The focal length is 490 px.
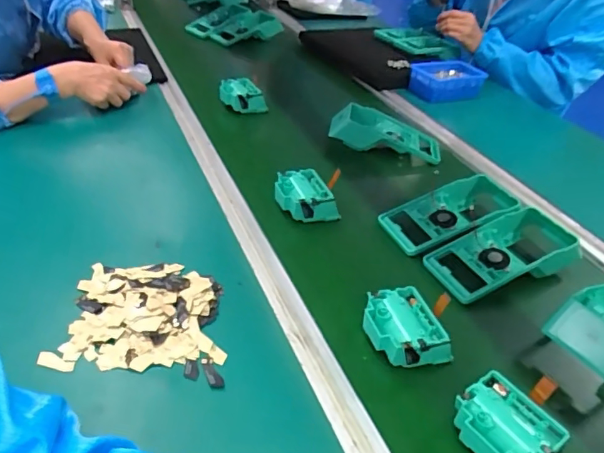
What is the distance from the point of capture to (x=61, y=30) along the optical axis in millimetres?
976

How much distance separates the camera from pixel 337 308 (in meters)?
0.576

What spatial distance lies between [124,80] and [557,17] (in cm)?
101.6

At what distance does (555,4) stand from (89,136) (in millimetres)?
1091

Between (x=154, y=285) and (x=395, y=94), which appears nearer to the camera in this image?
(x=154, y=285)

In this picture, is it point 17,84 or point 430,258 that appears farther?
point 17,84

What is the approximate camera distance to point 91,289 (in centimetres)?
51.6

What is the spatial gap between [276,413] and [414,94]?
33.02 inches

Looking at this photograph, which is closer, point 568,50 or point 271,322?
point 271,322

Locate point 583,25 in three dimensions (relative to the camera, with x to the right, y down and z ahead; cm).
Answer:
(65.2, -46.9, 119.6)

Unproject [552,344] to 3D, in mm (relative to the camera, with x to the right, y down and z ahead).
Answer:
(260, 123, 532)

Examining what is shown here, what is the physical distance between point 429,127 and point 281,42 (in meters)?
0.533

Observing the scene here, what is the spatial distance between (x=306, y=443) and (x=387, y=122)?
0.621m

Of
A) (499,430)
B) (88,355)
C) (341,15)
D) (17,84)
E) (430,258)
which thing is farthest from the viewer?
(341,15)

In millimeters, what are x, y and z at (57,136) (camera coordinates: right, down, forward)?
(-395, -145, 774)

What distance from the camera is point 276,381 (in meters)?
0.454

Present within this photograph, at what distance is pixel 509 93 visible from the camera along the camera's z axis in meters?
1.119

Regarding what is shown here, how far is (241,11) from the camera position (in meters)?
1.315

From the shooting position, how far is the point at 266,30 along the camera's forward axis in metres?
1.260

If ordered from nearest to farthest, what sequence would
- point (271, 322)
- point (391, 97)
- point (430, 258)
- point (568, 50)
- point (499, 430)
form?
point (499, 430), point (271, 322), point (430, 258), point (391, 97), point (568, 50)

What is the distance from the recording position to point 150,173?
0.734 meters

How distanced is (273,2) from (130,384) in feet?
4.721

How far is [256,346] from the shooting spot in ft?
1.584
